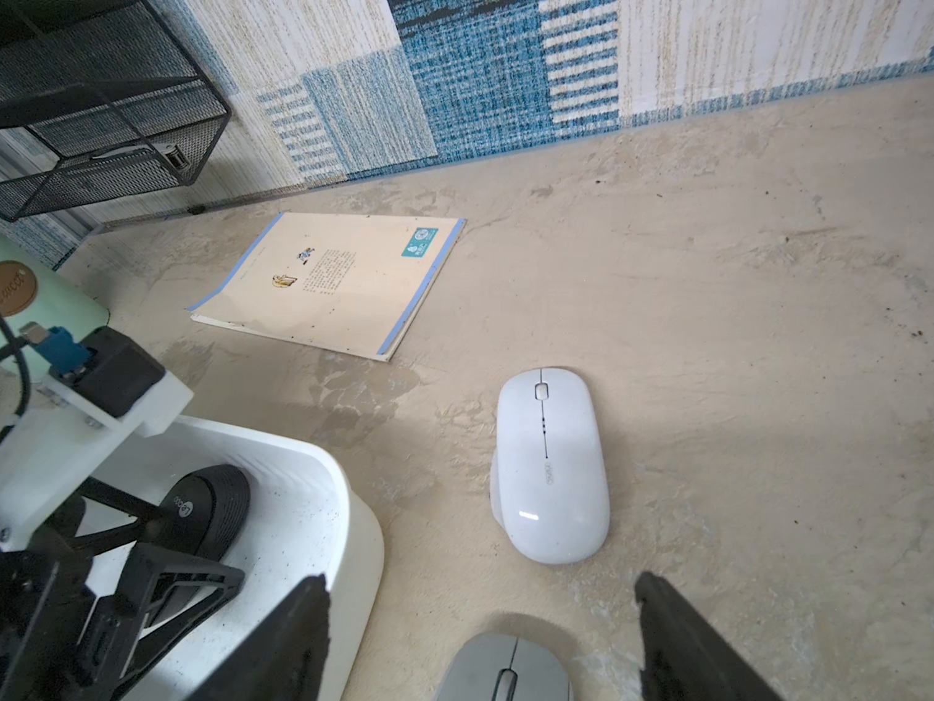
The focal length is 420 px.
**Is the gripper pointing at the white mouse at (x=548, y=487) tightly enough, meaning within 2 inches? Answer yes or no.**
no

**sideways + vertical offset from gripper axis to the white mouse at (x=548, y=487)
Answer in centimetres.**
Go 3.3 centimetres to the right and 6.3 centimetres down.

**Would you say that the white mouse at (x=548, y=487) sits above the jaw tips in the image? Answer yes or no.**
Yes.

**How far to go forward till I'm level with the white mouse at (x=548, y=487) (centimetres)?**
I'd say 10.7 centimetres.

